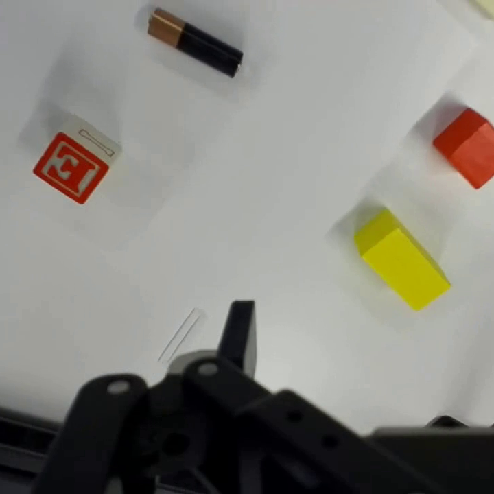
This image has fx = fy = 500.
- What width must the gripper clear to close on the yellow block at (403, 263)?
- 3.0 centimeters
- how long the yellow block at (403, 263) is?
- 6.7 centimeters
- How far from the camera would you say the yellow block at (403, 263) is?
- 31.2 centimeters
